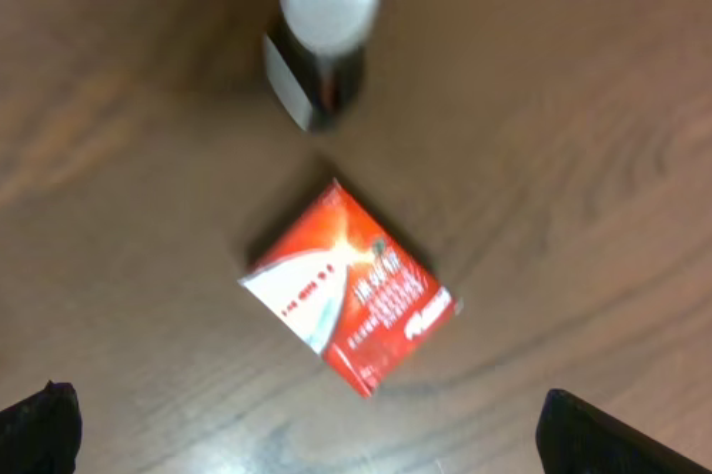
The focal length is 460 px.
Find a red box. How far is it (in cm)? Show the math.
Position in the image: (347, 303)
Endpoints: (289, 229), (411, 353)
Size in the image = √((411 − 289)² + (353 − 229)²) = 174 px
Physical size ≈ 8.6 cm
Depth = focal length × physical size ÷ size in the image = 460 × 8.6 ÷ 174 = 22.7 cm
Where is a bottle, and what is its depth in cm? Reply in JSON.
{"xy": [318, 46], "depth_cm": 15.9}
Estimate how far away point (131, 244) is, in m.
0.252
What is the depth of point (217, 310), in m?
0.257
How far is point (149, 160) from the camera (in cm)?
25.2
